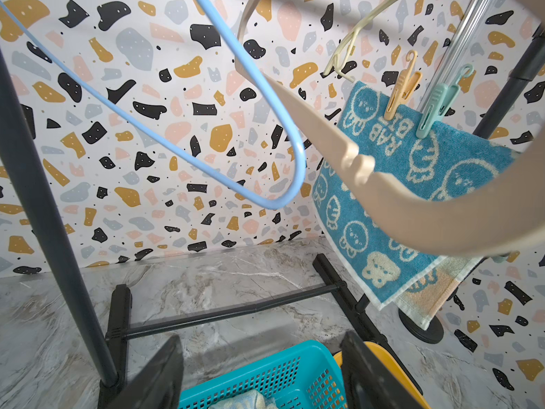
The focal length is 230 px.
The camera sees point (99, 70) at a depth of 385 mm.
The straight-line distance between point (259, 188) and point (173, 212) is 233 mm.
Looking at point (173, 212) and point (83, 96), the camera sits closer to point (83, 96).
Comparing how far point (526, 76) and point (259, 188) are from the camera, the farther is point (259, 188).
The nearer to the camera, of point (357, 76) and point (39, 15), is point (39, 15).
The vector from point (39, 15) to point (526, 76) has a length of 684 mm.
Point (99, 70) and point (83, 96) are 51 mm apart.
